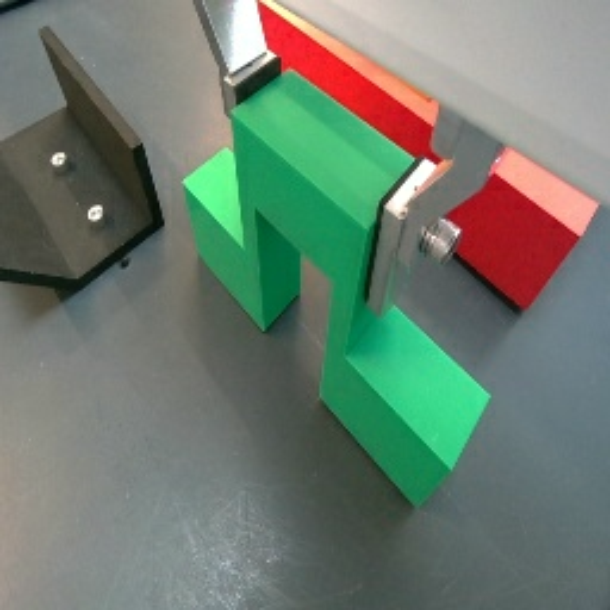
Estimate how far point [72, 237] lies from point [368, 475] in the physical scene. 19.9 centimeters
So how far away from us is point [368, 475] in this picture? 17.7 centimeters
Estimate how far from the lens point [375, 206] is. 11.3 centimeters
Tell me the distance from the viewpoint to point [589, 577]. 16.2 centimeters
